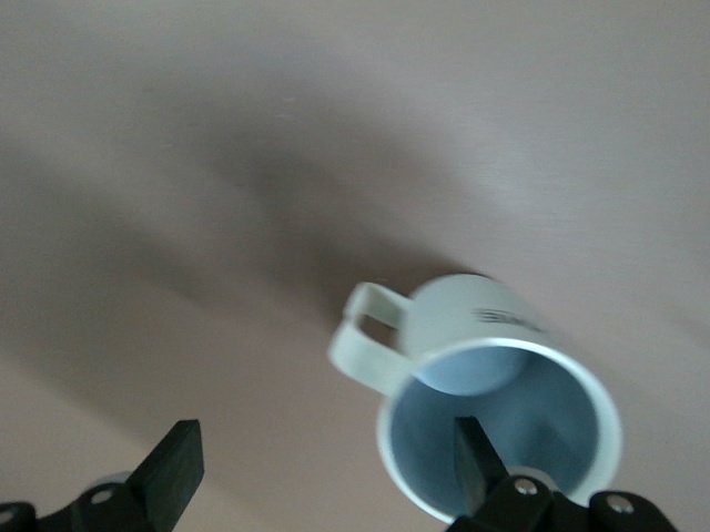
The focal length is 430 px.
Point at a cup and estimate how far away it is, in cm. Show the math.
Position in the image: (499, 333)
Opposite edges: (378, 441), (559, 348)
Apparent size = √((559 − 378)² + (441 − 348)²) = 203 px
Actual size ≈ 7.4 cm
Distance = focal length × actual size ÷ apparent size = 430 × 7.4 ÷ 203 = 15.7 cm
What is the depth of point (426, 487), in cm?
17.0
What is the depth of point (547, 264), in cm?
22.8
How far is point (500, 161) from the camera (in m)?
0.22
